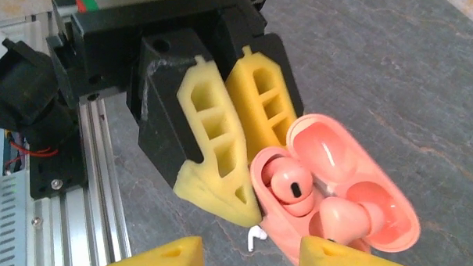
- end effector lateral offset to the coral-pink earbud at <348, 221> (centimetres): right by 3
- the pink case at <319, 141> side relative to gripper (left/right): right
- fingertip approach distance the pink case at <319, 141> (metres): 0.04
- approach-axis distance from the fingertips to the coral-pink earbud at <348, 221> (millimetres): 15
